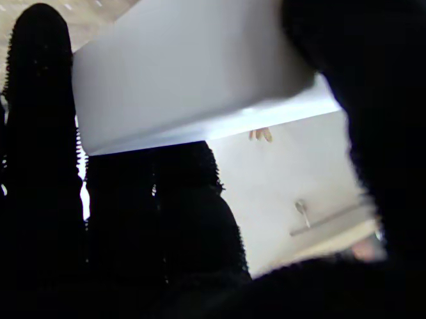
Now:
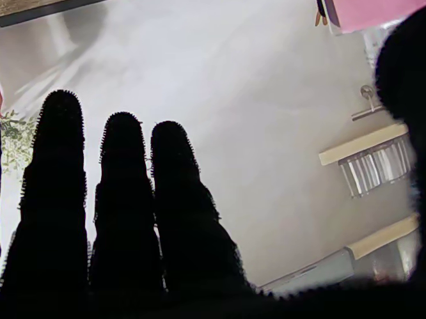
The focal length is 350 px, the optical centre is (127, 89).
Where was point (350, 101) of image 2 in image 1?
[287, 215]
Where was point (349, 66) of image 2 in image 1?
[284, 179]
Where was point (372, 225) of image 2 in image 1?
out of view
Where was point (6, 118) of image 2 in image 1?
out of view
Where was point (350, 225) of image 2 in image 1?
out of view
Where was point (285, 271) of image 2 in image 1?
out of view
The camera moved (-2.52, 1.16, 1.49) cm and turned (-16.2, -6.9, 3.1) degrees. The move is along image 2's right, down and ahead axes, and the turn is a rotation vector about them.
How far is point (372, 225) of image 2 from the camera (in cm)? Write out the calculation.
Same point in image 1: out of view, so can't triangulate
Depth: about 77.1 cm
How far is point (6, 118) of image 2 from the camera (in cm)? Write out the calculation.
Same point in image 1: out of view, so can't triangulate
Depth: about 62.1 cm
